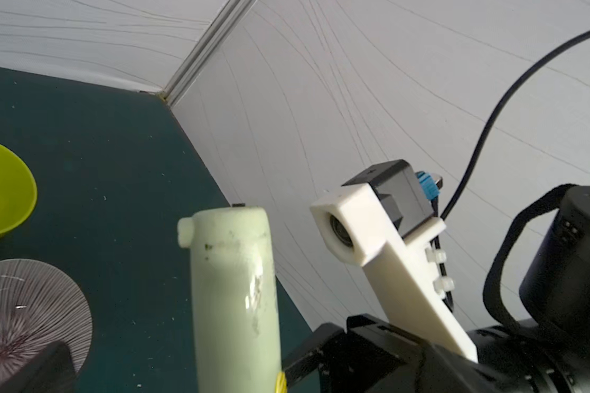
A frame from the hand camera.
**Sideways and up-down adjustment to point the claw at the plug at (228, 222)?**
Left 0.006m, up 0.008m

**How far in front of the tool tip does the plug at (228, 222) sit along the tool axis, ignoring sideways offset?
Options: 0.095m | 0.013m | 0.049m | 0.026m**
0.049m

